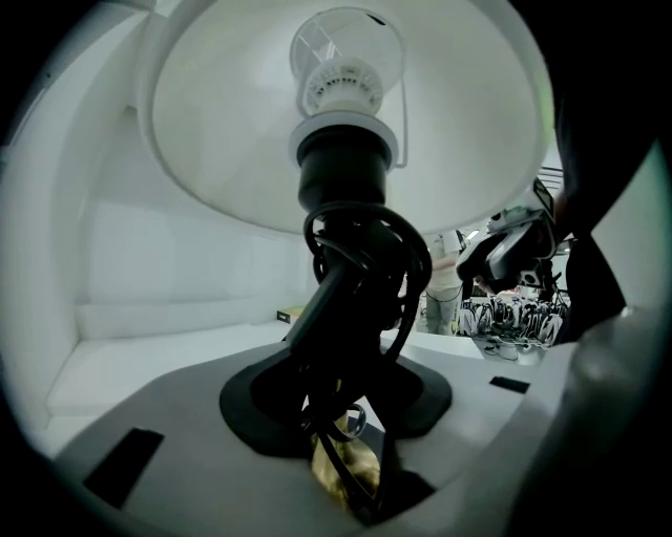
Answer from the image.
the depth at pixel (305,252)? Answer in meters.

About 0.657 meters.

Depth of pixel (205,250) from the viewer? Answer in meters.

About 0.328 meters.

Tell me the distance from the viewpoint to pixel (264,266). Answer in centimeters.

About 48.6 centimeters.

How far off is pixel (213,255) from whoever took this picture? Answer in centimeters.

About 34.8 centimeters.

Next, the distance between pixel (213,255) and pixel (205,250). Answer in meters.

About 0.026 meters.

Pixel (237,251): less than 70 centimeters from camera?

Yes.

